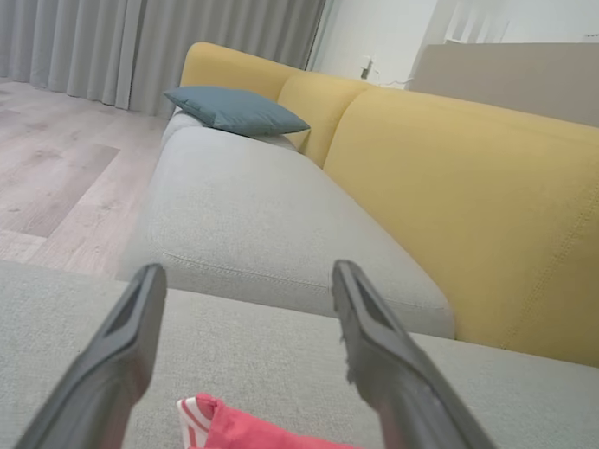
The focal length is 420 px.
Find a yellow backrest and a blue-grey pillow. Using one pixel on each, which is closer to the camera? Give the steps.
Yellow backrest: pixel (555, 219), depth: about 63.3 cm
Blue-grey pillow: pixel (235, 111), depth: about 168.2 cm
Depths: 63.3 < 168.2
Closer to the camera: yellow backrest
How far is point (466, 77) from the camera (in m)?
1.44
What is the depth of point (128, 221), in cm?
149.8
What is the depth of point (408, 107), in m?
1.20
